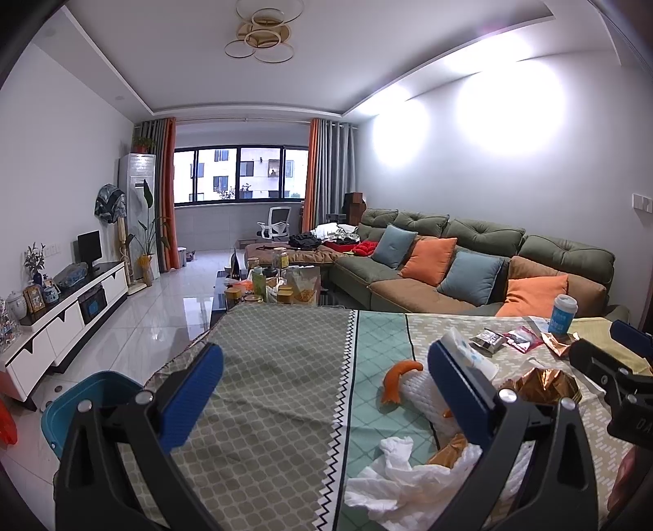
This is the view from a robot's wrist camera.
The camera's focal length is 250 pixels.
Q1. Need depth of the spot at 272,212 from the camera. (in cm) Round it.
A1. Estimated at 387 centimeters.

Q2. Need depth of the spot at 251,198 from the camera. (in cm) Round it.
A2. Estimated at 419 centimeters.

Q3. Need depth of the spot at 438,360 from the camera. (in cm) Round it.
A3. Estimated at 9 centimeters.

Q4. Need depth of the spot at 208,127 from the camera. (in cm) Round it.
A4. Estimated at 312 centimeters.

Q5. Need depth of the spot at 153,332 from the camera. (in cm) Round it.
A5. Estimated at 151 centimeters.

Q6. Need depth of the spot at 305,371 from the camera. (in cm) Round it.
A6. Estimated at 27 centimeters.

